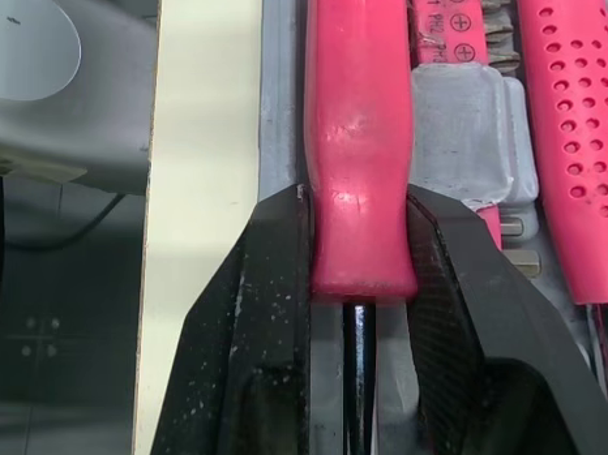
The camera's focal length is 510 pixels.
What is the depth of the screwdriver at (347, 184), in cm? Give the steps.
Physical size ≈ 1.7 cm
Edge pixels: (310, 185), (406, 183)
Size in the image = sqrt((406 - 310)^2 + (185 - 183)^2) = 96 px
Depth = focal length * physical size / size in the image = 510 * 1.7 / 96 = 9.0 cm
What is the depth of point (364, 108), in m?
0.09
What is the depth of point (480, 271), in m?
0.07
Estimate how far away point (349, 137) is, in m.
0.09
